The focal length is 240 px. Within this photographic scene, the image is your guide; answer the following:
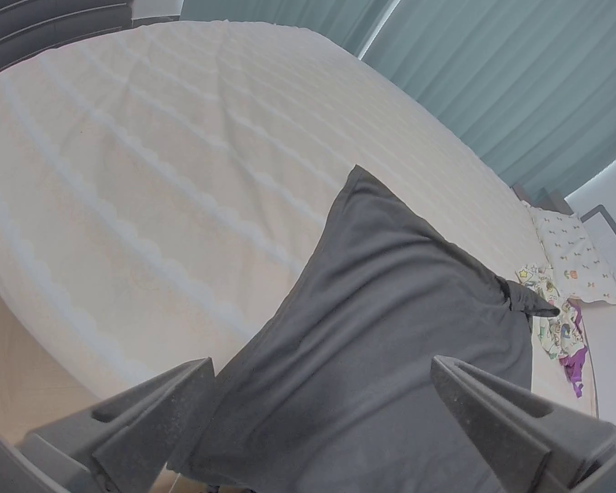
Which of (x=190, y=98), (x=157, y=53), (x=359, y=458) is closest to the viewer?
(x=359, y=458)

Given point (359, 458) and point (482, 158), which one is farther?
point (482, 158)

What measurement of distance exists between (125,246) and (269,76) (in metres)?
0.455

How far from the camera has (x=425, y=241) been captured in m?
0.354

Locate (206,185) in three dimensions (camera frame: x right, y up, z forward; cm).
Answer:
(-10.7, 6.3, 23.5)

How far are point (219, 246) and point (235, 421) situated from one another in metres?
0.144

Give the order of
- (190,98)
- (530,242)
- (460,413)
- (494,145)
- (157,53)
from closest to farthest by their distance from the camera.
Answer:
1. (460,413)
2. (190,98)
3. (157,53)
4. (530,242)
5. (494,145)

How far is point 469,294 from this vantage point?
1.126 ft

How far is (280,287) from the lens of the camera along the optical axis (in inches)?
8.45

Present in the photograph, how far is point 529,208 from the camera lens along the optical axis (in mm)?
1103

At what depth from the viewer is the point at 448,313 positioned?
29.7 cm

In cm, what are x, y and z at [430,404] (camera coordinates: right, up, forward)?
(13.1, -17.2, 20.9)

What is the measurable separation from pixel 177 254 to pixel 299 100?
392 millimetres

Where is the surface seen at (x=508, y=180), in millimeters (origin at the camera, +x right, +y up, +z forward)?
(1470, 492, 1363)

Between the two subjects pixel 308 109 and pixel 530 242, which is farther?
pixel 530 242

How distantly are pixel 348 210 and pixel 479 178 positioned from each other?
2.825ft

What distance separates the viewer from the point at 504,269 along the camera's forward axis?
48.2cm

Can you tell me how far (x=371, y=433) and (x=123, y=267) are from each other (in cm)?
25.0

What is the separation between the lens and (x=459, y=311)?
1.017ft

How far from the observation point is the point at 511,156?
124.2 centimetres

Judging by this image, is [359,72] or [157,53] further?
[359,72]

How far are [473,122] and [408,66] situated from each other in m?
0.559

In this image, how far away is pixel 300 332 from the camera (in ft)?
0.637
